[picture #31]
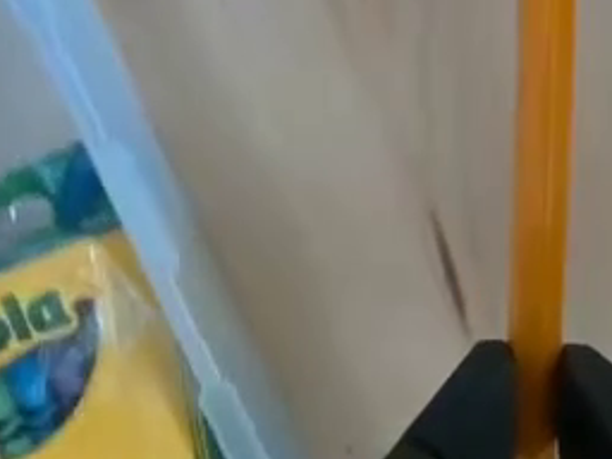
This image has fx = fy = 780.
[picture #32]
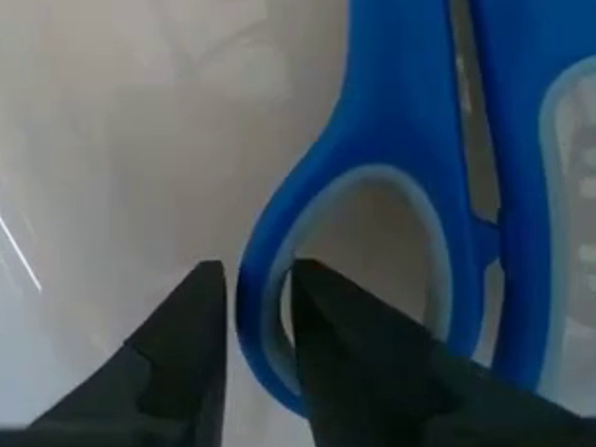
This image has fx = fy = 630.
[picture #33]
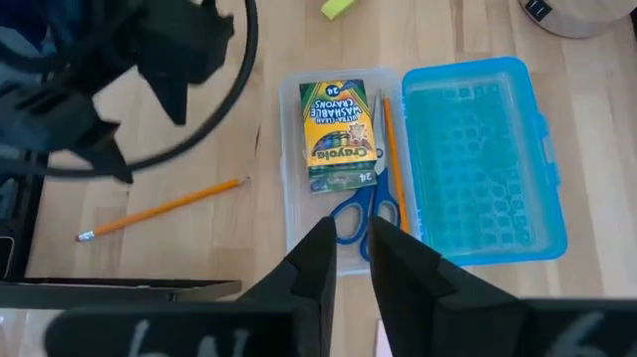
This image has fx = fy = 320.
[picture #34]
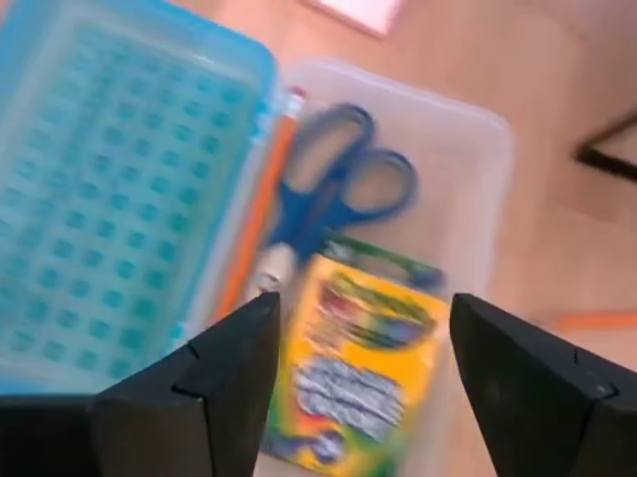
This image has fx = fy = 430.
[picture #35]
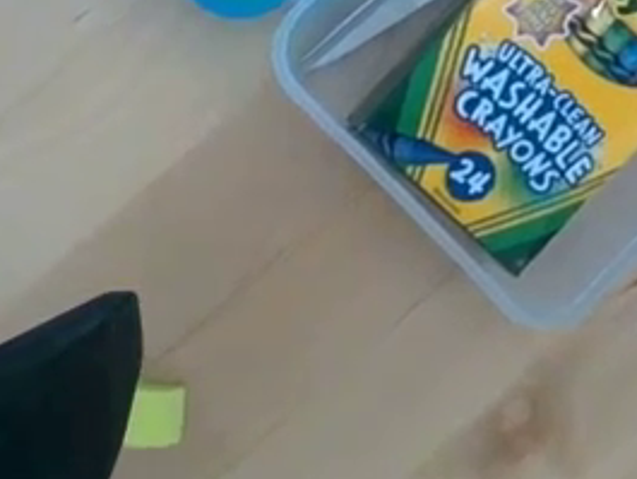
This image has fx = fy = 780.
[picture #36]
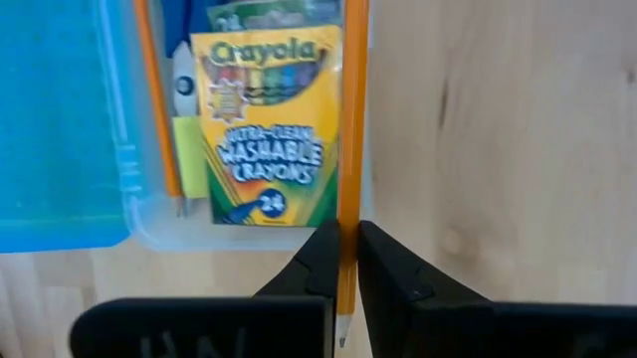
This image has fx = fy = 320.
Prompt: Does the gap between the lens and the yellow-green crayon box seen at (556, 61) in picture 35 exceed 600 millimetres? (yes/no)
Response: no

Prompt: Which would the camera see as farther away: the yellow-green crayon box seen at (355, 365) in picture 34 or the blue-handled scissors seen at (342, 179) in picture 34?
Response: the blue-handled scissors

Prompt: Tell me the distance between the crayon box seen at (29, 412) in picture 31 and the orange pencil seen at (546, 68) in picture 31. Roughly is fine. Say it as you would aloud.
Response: one hundred seventeen millimetres

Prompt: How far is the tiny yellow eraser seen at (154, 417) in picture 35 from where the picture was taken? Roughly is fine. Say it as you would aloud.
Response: two hundred seventy-eight millimetres

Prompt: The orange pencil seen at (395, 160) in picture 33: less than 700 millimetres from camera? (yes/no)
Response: yes

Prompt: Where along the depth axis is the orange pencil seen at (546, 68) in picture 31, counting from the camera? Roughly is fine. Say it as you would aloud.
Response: ninety-seven millimetres

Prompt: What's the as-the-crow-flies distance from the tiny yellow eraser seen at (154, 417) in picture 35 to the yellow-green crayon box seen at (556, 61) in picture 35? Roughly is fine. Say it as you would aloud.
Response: one hundred eighty millimetres

